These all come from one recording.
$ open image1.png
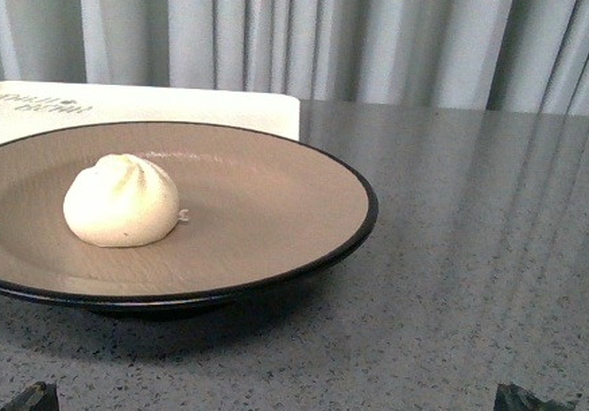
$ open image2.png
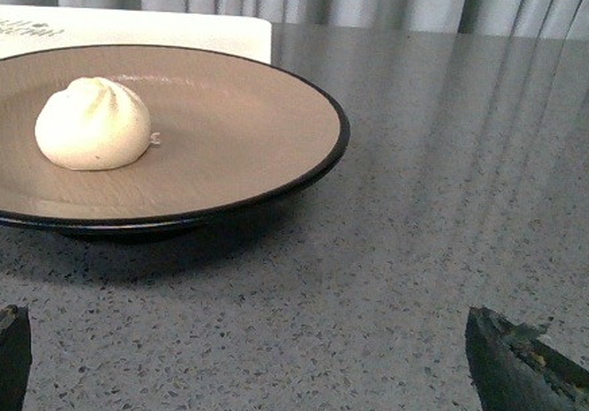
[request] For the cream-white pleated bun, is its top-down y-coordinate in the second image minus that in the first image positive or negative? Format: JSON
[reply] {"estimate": "negative"}
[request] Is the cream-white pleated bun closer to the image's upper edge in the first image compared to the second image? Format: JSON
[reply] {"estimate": "no"}
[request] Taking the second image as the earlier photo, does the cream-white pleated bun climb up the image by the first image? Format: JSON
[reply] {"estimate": "no"}
